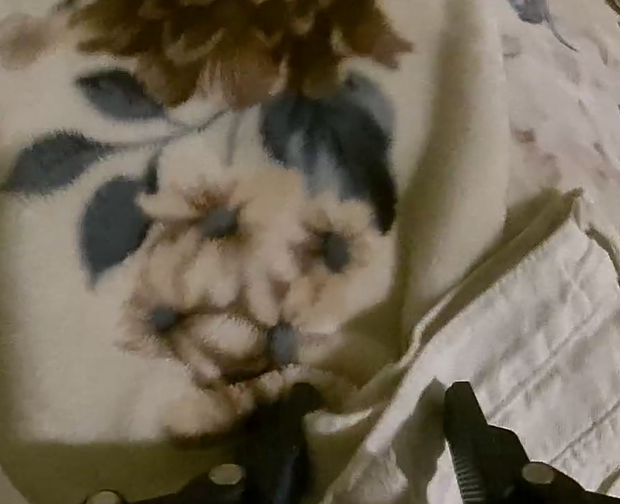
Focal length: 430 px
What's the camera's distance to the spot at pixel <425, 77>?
~170 millimeters
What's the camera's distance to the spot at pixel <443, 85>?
~169 millimeters
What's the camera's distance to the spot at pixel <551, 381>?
~139 millimeters
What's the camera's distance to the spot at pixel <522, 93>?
~185 millimeters
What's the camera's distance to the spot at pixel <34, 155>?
~123 millimeters
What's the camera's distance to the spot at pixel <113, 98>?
~140 millimeters
